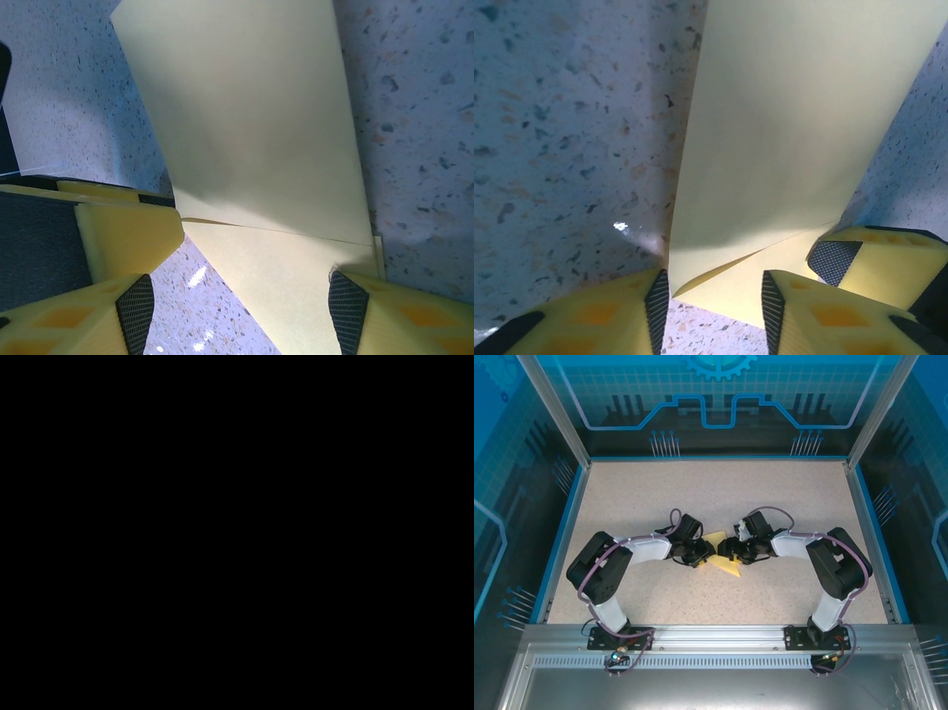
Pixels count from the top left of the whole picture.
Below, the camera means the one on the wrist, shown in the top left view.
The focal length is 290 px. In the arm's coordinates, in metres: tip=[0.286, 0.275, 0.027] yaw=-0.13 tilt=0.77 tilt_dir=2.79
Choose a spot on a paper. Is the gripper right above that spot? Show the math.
Paper: pixel (251, 125)
Where the gripper would land: (281, 260)
Error right in the picture ≈ -0.013 m
Error up in the picture ≈ 0.049 m
Picture right, in the arm's axes = (cos(yaw), sin(yaw)) = (cos(-0.13), sin(-0.13)) = (0.992, -0.130)
Picture up, in the arm's axes = (-sin(yaw), cos(yaw)) = (0.130, 0.992)
Move = error right × picture right + error up × picture up = -0.013 × (0.992, -0.130) + 0.049 × (0.130, 0.992) = (-0.007, 0.050) m
Goal = tip + move = (0.286, 0.275) + (-0.007, 0.050) = (0.279, 0.325) m
Length of the move = √((-0.007)² + 0.050²) = 0.050 m
Lined up (within 0.02 m)? 0.050 ≥ 0.02, so no
